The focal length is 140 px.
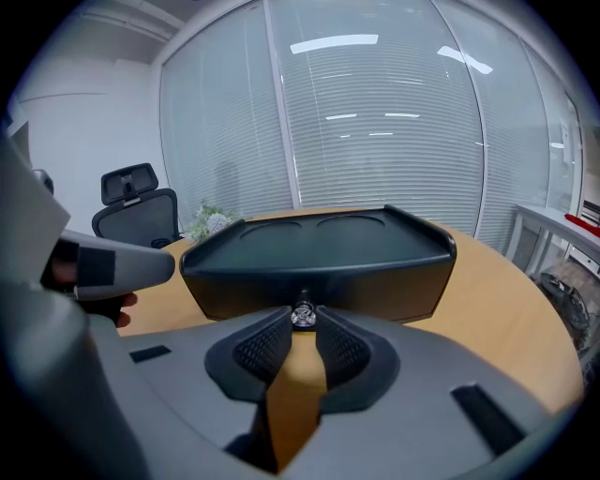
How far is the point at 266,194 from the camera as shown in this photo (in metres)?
0.726

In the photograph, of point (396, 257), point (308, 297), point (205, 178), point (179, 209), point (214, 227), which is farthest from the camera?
point (179, 209)

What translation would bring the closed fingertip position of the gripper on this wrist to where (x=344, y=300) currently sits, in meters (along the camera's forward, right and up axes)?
(-0.014, 0.037, 0.010)

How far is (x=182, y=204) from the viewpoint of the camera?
2.962 feet

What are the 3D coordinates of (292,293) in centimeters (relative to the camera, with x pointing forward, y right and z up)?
(9.7, -0.7, -3.9)

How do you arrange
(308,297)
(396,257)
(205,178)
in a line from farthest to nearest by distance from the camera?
(205,178)
(308,297)
(396,257)

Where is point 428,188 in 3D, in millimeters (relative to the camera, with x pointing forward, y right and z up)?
(520, 603, 240)

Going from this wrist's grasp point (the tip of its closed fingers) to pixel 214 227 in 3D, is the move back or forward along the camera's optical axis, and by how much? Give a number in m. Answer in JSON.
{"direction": "forward", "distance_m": 0.246}

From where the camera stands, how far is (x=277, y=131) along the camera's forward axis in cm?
58.5

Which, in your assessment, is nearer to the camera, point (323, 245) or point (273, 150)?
point (323, 245)

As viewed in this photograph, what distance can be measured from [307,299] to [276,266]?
0.038 meters

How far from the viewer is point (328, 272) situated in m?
0.084

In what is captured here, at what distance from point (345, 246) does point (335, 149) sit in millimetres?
624

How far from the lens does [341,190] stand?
63.3cm

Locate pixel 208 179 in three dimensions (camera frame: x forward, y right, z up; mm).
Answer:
(765, -590, 378)

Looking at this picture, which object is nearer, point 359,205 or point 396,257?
point 396,257

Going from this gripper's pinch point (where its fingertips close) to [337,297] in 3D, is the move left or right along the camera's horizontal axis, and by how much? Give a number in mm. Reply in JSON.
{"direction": "right", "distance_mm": 32}

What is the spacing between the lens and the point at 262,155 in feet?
2.122

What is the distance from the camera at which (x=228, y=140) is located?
644 millimetres

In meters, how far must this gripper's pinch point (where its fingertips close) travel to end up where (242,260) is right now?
0.055

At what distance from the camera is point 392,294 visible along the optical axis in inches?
3.40

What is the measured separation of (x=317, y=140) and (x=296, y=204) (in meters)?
0.324

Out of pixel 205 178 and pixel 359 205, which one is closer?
pixel 359 205

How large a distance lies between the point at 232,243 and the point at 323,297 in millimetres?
114

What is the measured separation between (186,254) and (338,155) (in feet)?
2.181

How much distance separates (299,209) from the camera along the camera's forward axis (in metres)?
0.712

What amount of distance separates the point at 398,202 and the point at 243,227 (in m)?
0.686
